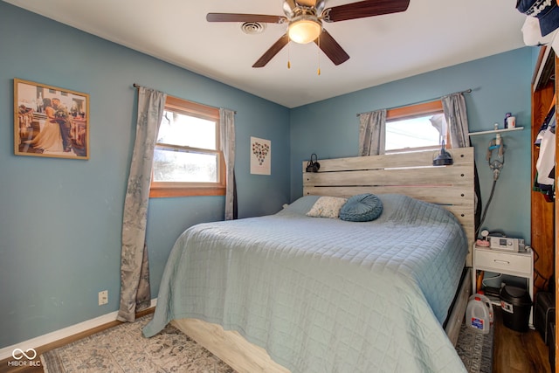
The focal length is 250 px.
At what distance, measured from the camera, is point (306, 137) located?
13.2ft

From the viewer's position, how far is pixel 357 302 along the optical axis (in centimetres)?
108

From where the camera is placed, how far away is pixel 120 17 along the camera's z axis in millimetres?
1938

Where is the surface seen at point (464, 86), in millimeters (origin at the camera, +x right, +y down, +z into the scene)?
(1987, -1071, 2672)

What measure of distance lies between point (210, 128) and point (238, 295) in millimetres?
2179

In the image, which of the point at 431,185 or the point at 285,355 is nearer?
the point at 285,355

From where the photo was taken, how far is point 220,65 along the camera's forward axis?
2.72 meters

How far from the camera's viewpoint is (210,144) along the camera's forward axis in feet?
10.2

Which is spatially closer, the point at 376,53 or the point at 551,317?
the point at 551,317

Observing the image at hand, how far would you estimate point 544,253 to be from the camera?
2.14 metres

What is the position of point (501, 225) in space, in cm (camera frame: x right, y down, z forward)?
(220, 39, 246)

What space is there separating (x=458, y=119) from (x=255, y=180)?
253 cm

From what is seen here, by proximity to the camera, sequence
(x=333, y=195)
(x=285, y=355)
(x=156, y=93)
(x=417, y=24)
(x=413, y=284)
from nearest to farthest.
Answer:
(x=413, y=284) → (x=285, y=355) → (x=417, y=24) → (x=156, y=93) → (x=333, y=195)

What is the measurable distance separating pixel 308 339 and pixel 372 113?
2901 millimetres

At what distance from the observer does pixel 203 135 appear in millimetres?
3027

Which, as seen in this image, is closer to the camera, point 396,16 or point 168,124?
point 396,16

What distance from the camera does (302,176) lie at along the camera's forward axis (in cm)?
403

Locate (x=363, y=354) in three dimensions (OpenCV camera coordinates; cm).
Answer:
(35, 69, 102)

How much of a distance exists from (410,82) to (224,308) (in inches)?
125

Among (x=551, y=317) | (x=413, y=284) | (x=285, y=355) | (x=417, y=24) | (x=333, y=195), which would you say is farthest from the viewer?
(x=333, y=195)

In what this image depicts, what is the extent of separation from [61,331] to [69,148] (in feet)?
4.78

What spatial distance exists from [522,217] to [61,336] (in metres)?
4.15

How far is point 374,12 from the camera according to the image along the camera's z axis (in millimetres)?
1464
